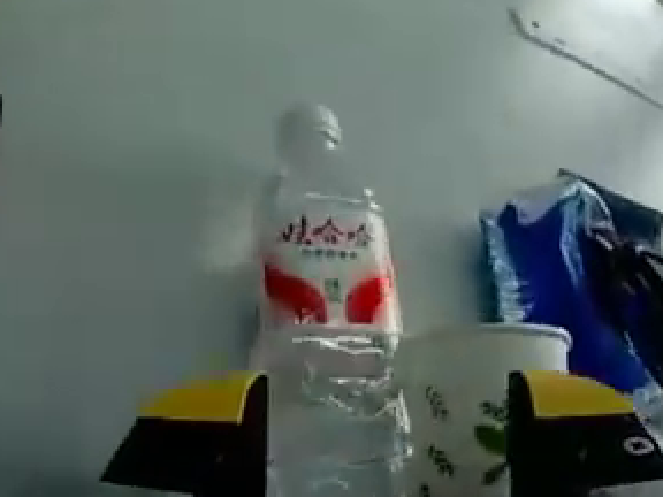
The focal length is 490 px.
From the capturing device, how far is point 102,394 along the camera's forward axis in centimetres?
16.9

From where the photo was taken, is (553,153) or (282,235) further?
(553,153)

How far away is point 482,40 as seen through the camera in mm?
409

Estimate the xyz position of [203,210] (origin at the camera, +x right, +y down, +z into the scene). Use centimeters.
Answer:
(-6.0, -1.7, 22.4)

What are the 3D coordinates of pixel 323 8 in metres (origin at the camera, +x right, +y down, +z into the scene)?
(-0.009, -0.184, 0.343)

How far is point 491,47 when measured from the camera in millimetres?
406

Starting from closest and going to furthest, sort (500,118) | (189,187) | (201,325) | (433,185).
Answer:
(201,325), (189,187), (433,185), (500,118)

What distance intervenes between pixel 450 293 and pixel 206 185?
0.444 ft

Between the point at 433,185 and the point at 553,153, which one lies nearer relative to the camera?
the point at 433,185

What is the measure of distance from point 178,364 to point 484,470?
121 mm

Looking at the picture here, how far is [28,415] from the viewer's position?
153 mm

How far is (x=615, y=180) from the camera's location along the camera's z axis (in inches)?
14.53

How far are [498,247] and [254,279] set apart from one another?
12.8cm

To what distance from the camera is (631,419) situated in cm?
8.1

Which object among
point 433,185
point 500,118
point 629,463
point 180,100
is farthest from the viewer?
point 500,118

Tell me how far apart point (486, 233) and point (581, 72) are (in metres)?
0.332

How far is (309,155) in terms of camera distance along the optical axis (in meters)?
0.205

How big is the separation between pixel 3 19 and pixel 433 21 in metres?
0.352

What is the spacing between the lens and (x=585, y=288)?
23.0 centimetres

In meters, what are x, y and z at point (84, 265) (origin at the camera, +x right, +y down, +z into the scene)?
(-0.106, 0.011, 0.190)

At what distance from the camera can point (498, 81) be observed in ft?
1.241

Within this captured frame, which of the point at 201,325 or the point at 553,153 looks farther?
the point at 553,153

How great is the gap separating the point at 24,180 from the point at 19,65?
0.263 ft
